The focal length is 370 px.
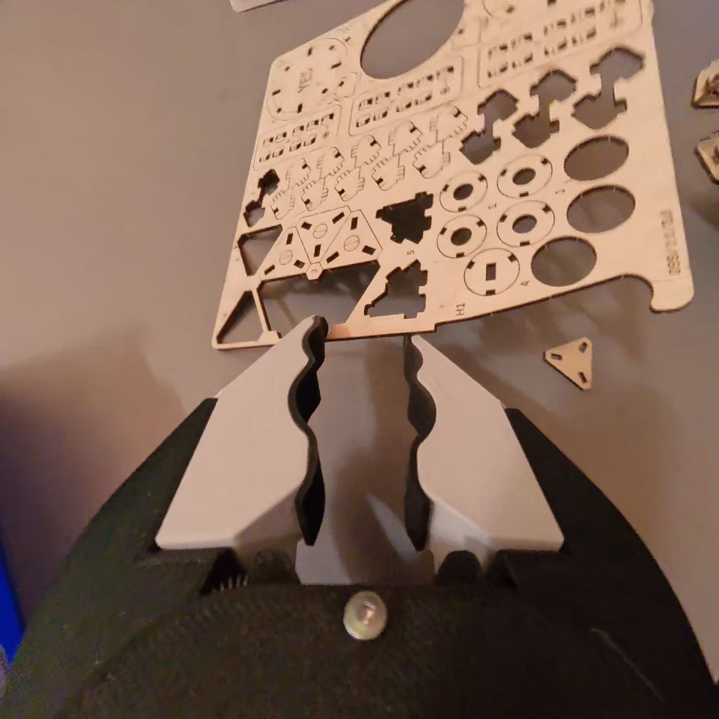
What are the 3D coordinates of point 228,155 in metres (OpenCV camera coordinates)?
(-0.073, -0.115, 0.212)

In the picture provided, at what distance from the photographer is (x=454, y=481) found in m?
0.07

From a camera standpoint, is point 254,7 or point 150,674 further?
point 254,7

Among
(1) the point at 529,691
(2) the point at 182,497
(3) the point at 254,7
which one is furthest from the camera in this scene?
(3) the point at 254,7

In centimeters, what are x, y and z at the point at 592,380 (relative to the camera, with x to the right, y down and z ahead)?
(12.8, 1.1, 19.6)

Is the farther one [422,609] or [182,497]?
[182,497]

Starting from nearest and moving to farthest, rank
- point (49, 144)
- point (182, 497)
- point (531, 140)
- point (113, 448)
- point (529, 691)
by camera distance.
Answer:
point (529, 691) < point (182, 497) < point (531, 140) < point (113, 448) < point (49, 144)

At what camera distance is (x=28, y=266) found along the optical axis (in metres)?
0.19

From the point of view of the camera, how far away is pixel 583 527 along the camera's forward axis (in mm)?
64

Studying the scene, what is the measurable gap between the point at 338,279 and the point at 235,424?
0.12 m

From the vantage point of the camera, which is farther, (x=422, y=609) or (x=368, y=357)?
(x=368, y=357)

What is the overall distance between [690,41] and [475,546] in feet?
1.36

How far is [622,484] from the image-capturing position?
0.18 metres

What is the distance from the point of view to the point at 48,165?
0.20 meters

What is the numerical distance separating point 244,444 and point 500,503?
5.5 centimetres

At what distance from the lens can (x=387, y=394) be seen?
18.4 centimetres

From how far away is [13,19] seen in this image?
0.22 meters

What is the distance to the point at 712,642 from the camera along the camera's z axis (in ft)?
0.54

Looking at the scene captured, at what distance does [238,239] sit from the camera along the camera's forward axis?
0.632ft

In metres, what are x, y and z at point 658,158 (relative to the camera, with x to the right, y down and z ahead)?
(0.089, -0.060, 0.107)

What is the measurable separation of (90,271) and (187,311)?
0.05 metres

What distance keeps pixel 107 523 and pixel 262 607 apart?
0.04m
